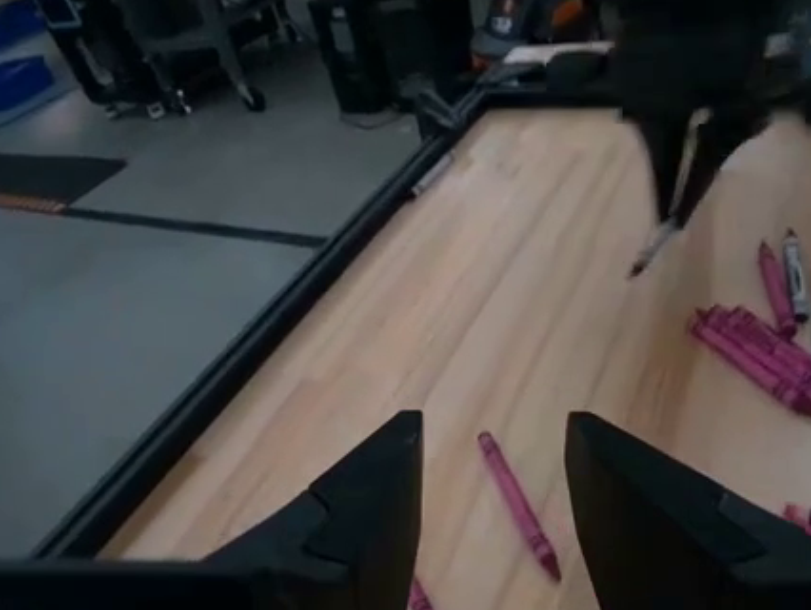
**Question:** Suppose the robot is aiming for the magenta crayon at column 768, row 262 but is positioned above the maroon crayon at column 513, row 494 by mistake. To fix this, should it move left or right?
**Answer:** right

**Question:** Using screen coordinates where y increases downward, is the dy needed to move a cursor from the maroon crayon at column 513, row 494 to the magenta crayon at column 768, row 262 positive or negative?
**Answer:** negative

**Question:** If a person has spotted the magenta crayon at column 768, row 262, is looking leftward in the picture the right advice for finding the maroon crayon at column 513, row 494?
**Answer:** yes

